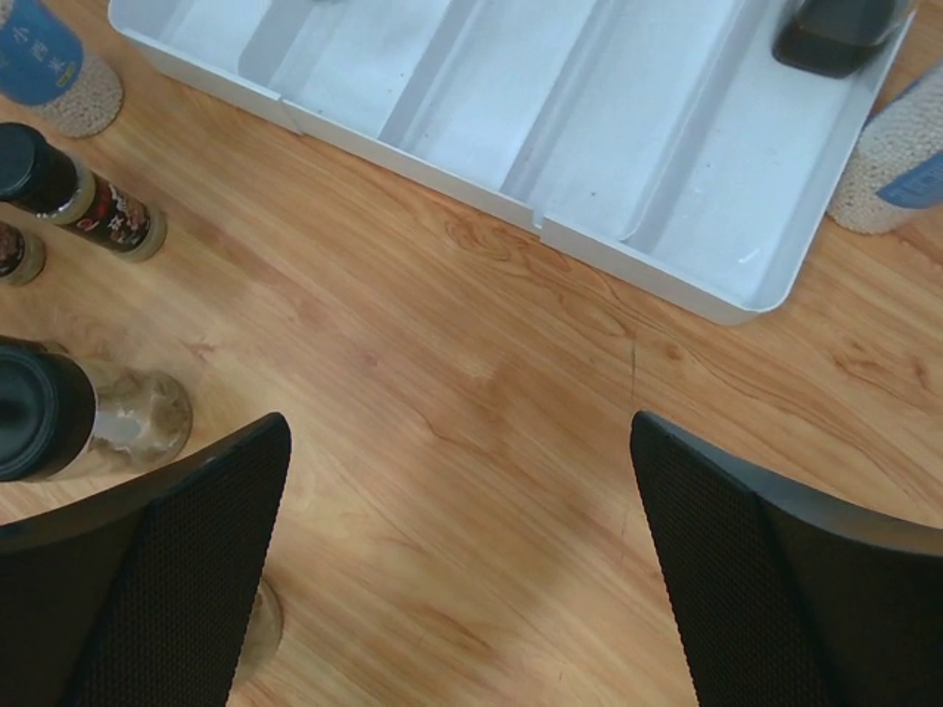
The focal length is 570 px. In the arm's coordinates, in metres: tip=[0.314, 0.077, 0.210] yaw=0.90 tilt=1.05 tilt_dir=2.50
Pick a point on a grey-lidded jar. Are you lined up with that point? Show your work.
Grey-lidded jar: pixel (67, 408)
Where the gripper would land if lowered vertically: (481, 445)
Error right in the image ≈ -0.181 m
Error up in the image ≈ 0.013 m
Image right, in the arm's axes = (cos(yaw), sin(yaw)) = (cos(0.90), sin(0.90)) = (0.622, 0.783)
Image up, in the arm's axes = (-sin(yaw), cos(yaw)) = (-0.783, 0.622)
Move = error right × image right + error up × image up = -0.181 × (0.622, 0.783) + 0.013 × (-0.783, 0.622) = (-0.123, -0.134) m
Target = tip + move = (0.314, 0.077) + (-0.123, -0.134) = (0.191, -0.057) m
Length of the move = √((-0.123)² + (-0.134)²) = 0.182 m
Lined up (within 0.02 m)? 0.182 ≥ 0.02, so no
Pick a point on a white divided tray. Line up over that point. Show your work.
White divided tray: pixel (640, 133)
Where the gripper would land if lowered vertically: (481, 445)
Error right in the image ≈ 0.101 m
Error up in the image ≈ 0.194 m
Image right, in the arm's axes = (cos(yaw), sin(yaw)) = (cos(0.90), sin(0.90)) = (0.622, 0.783)
Image up, in the arm's axes = (-sin(yaw), cos(yaw)) = (-0.783, 0.622)
Move = error right × image right + error up × image up = 0.101 × (0.622, 0.783) + 0.194 × (-0.783, 0.622) = (-0.089, 0.200) m
Target = tip + move = (0.314, 0.077) + (-0.089, 0.200) = (0.225, 0.277) m
Length of the move = √((-0.089)² + 0.200²) = 0.219 m
Lined up already (within 0.02 m)? 0.219 ≥ 0.02, so no
